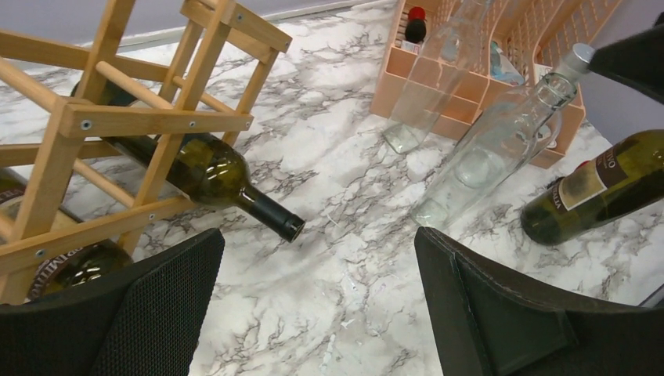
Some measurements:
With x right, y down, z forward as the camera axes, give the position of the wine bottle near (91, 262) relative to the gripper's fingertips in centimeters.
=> (-20.5, 4.2, 14.4)
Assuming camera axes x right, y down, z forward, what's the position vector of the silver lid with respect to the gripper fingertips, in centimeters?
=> (25.4, -15.0, 19.9)
